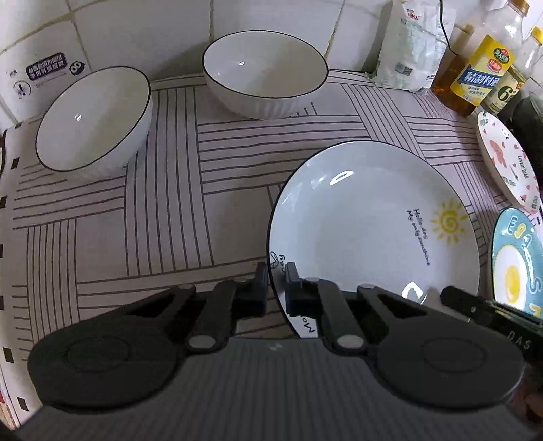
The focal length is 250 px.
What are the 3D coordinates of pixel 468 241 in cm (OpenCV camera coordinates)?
(18.2, 3.0, 18.4)

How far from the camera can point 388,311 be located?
7.3cm

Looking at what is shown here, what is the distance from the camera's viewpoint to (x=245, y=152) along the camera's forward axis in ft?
0.745

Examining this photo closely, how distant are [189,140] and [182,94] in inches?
2.73

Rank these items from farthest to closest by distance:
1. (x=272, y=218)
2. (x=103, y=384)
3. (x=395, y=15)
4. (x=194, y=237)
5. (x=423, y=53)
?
(x=423, y=53)
(x=395, y=15)
(x=194, y=237)
(x=272, y=218)
(x=103, y=384)

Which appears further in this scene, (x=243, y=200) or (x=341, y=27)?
(x=341, y=27)

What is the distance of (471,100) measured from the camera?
294 mm

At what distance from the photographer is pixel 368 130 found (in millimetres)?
262

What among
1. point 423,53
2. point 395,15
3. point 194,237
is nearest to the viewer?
point 194,237

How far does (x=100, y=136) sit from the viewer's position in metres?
0.204

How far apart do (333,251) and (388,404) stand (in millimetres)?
154

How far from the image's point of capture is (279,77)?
24.8 centimetres

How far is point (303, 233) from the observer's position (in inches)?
7.33

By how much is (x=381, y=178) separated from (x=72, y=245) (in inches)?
11.24

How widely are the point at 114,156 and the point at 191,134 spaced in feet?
0.288

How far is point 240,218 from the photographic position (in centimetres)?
20.2

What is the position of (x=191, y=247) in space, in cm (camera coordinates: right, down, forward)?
(-6.4, 3.0, 18.7)

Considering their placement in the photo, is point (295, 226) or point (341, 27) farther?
point (341, 27)

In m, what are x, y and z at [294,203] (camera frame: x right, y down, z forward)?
(0.015, -0.004, 0.184)

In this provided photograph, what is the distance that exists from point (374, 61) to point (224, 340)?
39.1cm

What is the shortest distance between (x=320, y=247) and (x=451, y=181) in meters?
0.209

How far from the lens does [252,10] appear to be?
0.208 m
